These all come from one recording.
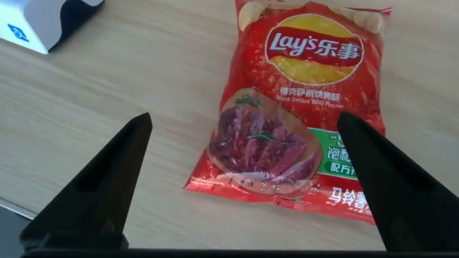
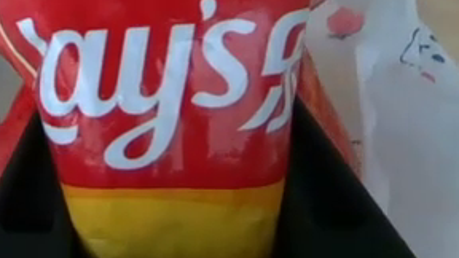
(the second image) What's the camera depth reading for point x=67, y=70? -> 6.6 centimetres.
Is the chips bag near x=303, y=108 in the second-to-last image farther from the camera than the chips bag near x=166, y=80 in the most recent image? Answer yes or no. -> Yes.
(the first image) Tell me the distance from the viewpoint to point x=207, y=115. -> 24.0 centimetres.
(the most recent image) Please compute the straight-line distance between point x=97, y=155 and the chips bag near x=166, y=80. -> 1.4 centimetres.
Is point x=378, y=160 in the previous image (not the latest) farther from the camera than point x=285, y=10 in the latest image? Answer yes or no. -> Yes.
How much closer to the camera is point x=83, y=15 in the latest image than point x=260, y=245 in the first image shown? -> 12.6 centimetres.
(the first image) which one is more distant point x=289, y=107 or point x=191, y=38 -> Point x=191, y=38.
